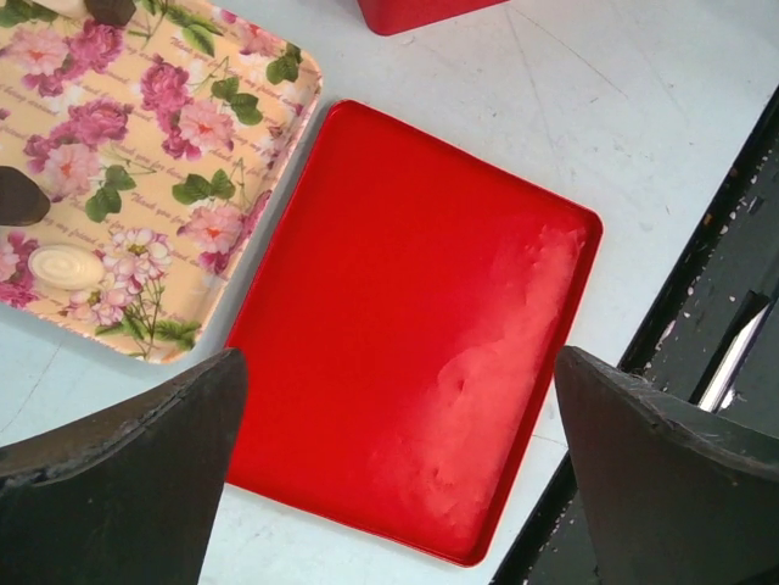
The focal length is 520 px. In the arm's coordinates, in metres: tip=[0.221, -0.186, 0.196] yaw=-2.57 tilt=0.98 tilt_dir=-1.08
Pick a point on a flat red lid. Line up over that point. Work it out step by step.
Flat red lid: pixel (375, 244)
Where the gripper would land: (364, 347)
Offset right in the image ≈ 0.006 m
Offset up in the image ≈ 0.067 m
Image right, in the arm's axes = (cos(yaw), sin(yaw)) = (cos(-2.57), sin(-2.57)) = (-0.841, -0.541)
Image up, in the arm's axes = (-sin(yaw), cos(yaw)) = (0.541, -0.841)
Move = offset right × image right + offset up × image up = 0.006 × (-0.841, -0.541) + 0.067 × (0.541, -0.841) = (0.031, -0.060) m
New position = tip + move = (0.221, -0.186) + (0.031, -0.060) = (0.252, -0.246) m
Distance to move = √(0.031² + (-0.060)²) = 0.068 m
Lined up already (within 0.02 m)? 0.068 ≥ 0.02, so no
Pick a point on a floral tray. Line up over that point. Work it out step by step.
Floral tray: pixel (132, 73)
Where the gripper would land: (364, 347)
Offset right in the image ≈ -0.146 m
Offset up in the image ≈ 0.170 m
Image right, in the arm's axes = (cos(yaw), sin(yaw)) = (cos(-2.57), sin(-2.57)) = (-0.841, -0.541)
Image up, in the arm's axes = (-sin(yaw), cos(yaw)) = (0.541, -0.841)
Move = offset right × image right + offset up × image up = -0.146 × (-0.841, -0.541) + 0.170 × (0.541, -0.841) = (0.215, -0.064) m
New position = tip + move = (0.221, -0.186) + (0.215, -0.064) = (0.436, -0.250) m
Distance to move = √(0.215² + (-0.064)²) = 0.224 m
Lined up already (within 0.02 m)? 0.224 ≥ 0.02, so no
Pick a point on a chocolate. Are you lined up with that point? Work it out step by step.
Chocolate: pixel (15, 196)
Where the gripper would land: (364, 347)
Offset right in the image ≈ -0.199 m
Offset up in the image ≈ 0.085 m
Image right, in the arm's axes = (cos(yaw), sin(yaw)) = (cos(-2.57), sin(-2.57)) = (-0.841, -0.541)
Image up, in the arm's axes = (-sin(yaw), cos(yaw)) = (0.541, -0.841)
Move = offset right × image right + offset up × image up = -0.199 × (-0.841, -0.541) + 0.085 × (0.541, -0.841) = (0.213, 0.036) m
New position = tip + move = (0.221, -0.186) + (0.213, 0.036) = (0.434, -0.150) m
Distance to move = √(0.213² + 0.036²) = 0.216 m
Lined up (within 0.02 m)? 0.216 ≥ 0.02, so no
